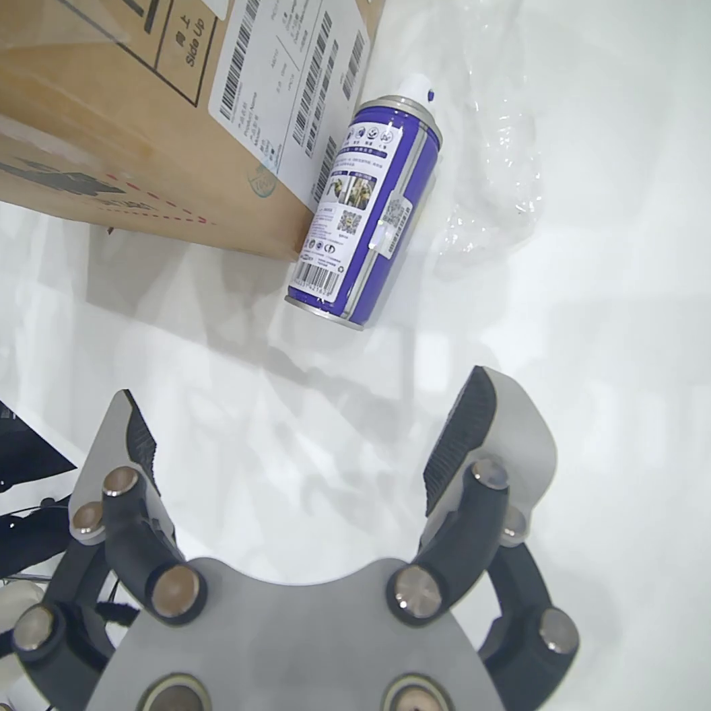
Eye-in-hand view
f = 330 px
Q: The blue spray can: how wide? (Unit: centimeters) Reply in plain English.
A: Maybe 4.5 cm.
Q: Measure the blue spray can for me, longest side. (Unit: centimeters) Reply in plain English.
A: Roughly 10.7 cm.
